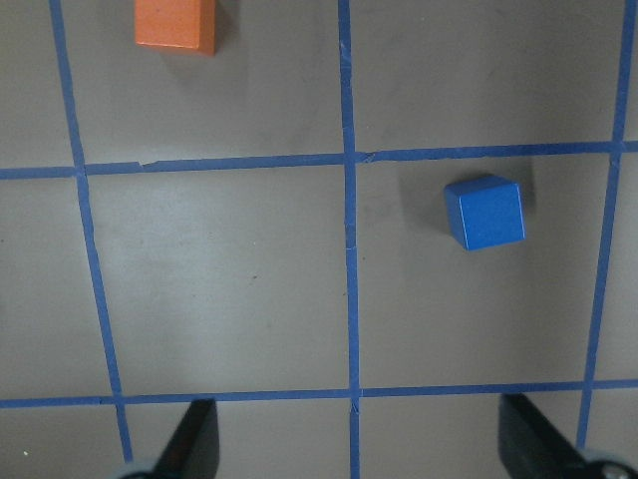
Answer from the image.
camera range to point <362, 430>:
490 mm.
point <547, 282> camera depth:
445 mm.
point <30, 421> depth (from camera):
493 mm.
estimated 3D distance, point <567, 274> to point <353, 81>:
272 mm.
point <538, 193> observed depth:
423 mm.
